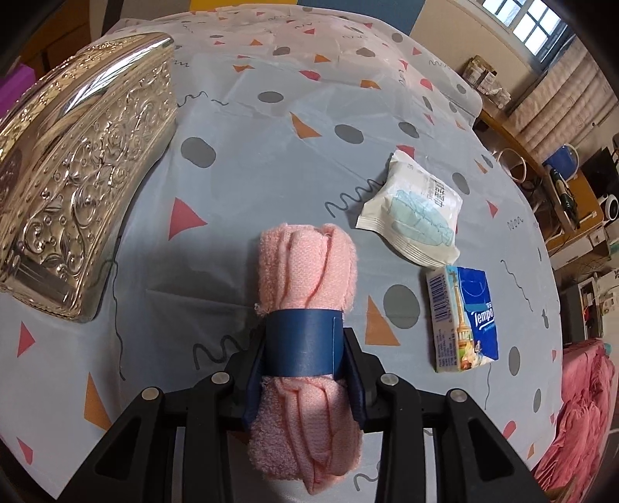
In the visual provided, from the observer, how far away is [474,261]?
0.190 meters

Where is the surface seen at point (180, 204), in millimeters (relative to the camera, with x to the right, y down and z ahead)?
(-81, -43, 137)

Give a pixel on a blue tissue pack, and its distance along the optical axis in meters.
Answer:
(464, 317), 0.132 meters

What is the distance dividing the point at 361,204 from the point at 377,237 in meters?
0.030

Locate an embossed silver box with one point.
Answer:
[77,163]

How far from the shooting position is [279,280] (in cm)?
10.6

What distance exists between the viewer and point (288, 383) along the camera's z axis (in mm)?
88

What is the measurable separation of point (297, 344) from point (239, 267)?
0.204 ft

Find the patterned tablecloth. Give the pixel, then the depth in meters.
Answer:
(251,163), 0.164 meters

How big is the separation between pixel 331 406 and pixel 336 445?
0.063ft

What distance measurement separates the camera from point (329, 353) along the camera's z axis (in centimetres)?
9.4

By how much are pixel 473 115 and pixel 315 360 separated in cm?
73.2

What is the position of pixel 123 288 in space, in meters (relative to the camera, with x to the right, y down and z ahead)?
(-0.104, 0.011, 0.109)

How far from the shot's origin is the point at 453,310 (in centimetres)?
13.4

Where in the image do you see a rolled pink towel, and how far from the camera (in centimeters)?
[305, 263], 10.5 centimeters

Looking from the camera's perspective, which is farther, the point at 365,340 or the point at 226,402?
the point at 365,340

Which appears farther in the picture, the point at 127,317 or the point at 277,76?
the point at 277,76

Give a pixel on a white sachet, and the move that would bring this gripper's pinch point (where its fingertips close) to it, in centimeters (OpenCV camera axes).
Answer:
[413,213], offset (7.4, -7.6, 1.8)

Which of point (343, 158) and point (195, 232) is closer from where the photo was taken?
point (195, 232)

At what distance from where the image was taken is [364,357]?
93mm

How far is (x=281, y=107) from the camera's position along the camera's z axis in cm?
19.9

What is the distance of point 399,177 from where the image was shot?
0.536 feet
